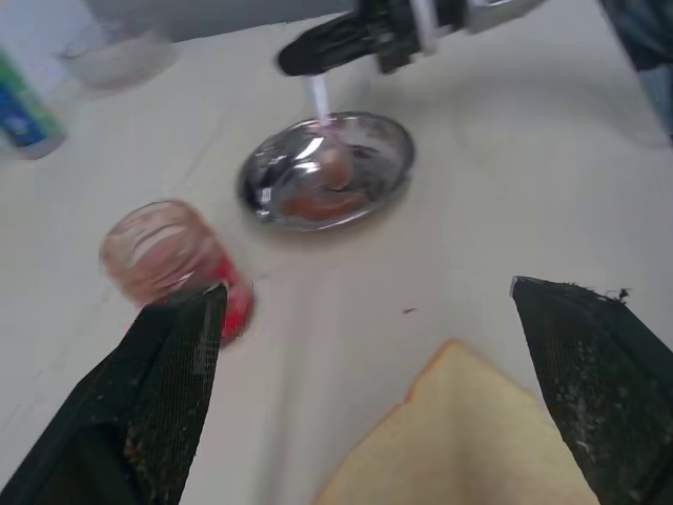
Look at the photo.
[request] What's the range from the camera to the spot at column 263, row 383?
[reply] 23.3 centimeters
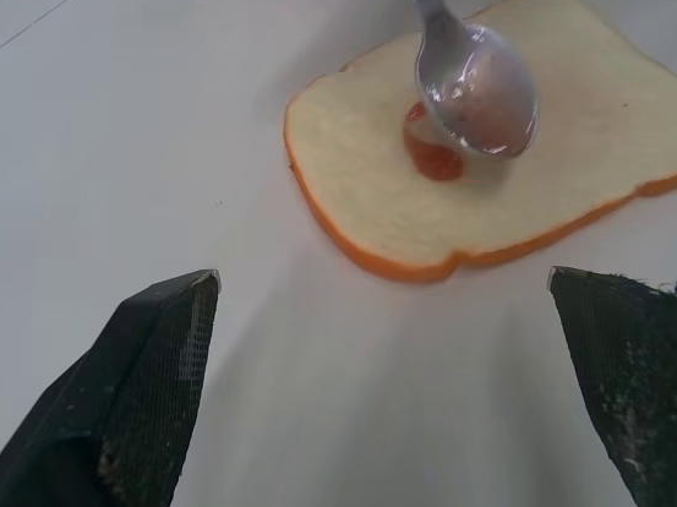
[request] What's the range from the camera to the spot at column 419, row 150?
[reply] 16.7 centimeters
